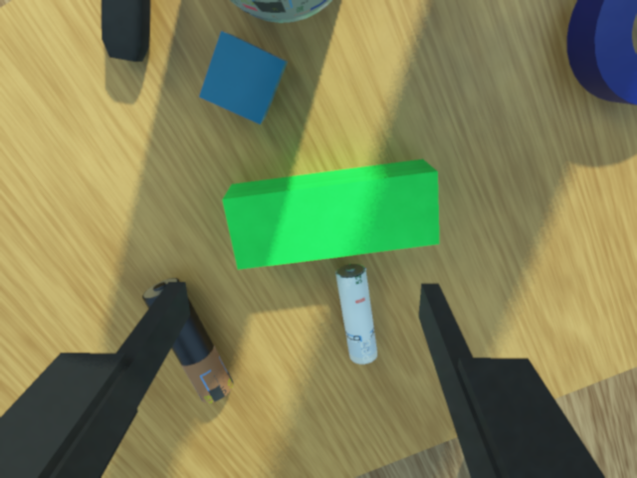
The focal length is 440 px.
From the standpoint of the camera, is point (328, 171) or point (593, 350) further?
point (593, 350)

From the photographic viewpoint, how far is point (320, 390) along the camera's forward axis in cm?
24.5

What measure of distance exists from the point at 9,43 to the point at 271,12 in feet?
0.378

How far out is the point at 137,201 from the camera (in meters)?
0.201

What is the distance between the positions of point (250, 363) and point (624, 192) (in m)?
0.203

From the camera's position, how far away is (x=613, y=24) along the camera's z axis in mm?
161

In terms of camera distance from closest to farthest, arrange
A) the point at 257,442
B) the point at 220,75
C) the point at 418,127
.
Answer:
the point at 220,75
the point at 418,127
the point at 257,442

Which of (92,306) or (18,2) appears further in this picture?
(92,306)

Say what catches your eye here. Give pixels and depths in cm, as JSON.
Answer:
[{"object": "battery", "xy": [356, 313], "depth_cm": 20.9}, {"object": "block", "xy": [333, 213], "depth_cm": 18.0}]

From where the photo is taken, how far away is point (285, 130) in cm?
19.1

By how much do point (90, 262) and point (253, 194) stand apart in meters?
0.095

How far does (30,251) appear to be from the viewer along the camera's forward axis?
0.684ft

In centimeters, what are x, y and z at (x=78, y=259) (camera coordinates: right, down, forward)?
(-11.5, 1.0, 21.1)

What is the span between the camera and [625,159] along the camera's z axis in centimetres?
19.9

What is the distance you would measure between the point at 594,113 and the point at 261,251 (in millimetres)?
157

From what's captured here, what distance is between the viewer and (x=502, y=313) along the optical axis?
8.99 inches

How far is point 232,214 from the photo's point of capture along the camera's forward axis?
0.588 ft

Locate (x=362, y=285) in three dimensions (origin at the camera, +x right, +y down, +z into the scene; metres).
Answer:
(0.021, 0.022, 0.206)
